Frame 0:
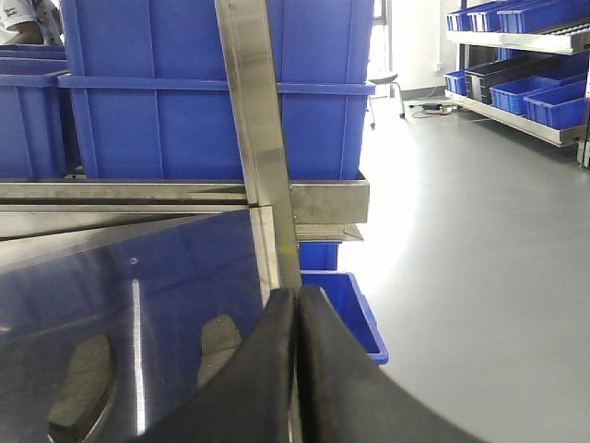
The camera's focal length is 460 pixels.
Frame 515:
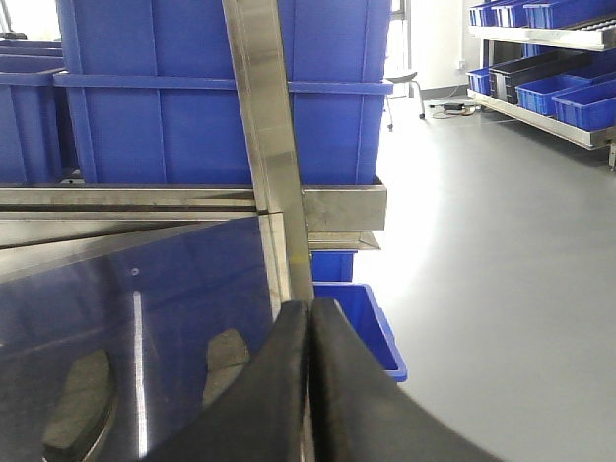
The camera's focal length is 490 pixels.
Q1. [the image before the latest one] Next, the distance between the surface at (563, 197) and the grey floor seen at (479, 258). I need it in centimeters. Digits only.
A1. 101.4

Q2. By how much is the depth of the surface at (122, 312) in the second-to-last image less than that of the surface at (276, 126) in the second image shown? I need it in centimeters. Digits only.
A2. 18.2

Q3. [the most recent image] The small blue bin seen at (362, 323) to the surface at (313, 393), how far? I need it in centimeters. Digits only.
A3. 124.3

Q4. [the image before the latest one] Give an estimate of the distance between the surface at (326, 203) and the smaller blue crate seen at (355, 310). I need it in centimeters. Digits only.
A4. 59.1

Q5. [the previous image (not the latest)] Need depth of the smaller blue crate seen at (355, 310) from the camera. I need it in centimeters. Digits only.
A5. 124.6

